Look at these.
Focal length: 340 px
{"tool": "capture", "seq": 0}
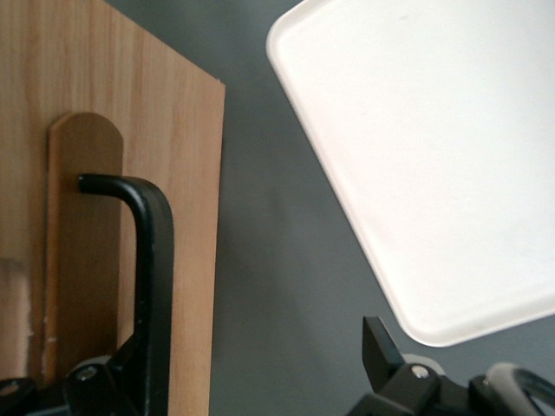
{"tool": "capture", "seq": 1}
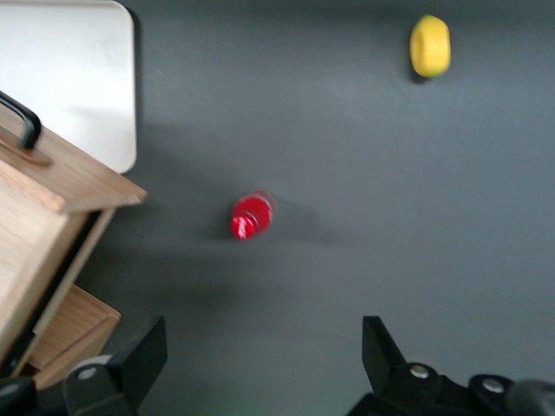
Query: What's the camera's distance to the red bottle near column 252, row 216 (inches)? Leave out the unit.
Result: 15.7
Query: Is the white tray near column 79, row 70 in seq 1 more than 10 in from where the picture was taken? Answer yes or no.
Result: yes
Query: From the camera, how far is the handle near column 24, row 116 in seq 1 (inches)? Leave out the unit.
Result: 11.6
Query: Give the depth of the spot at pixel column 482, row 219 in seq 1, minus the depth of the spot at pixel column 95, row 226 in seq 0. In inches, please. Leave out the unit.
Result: 16.8
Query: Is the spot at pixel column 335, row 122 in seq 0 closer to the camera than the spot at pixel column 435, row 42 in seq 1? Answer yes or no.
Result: yes
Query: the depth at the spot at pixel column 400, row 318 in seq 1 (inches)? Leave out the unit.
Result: 23.2
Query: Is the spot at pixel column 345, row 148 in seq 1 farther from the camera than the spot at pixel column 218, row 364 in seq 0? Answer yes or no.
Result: yes
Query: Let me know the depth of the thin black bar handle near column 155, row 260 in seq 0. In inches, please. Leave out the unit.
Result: 4.2
